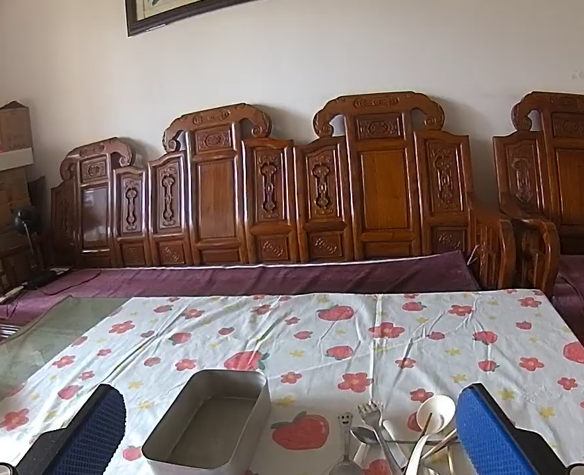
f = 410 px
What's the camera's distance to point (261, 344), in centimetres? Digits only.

77.2

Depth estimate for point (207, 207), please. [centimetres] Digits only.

174.8

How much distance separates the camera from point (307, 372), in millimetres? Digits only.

657

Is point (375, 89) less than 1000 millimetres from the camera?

nope

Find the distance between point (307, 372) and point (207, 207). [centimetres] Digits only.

121.4

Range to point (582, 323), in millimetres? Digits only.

860

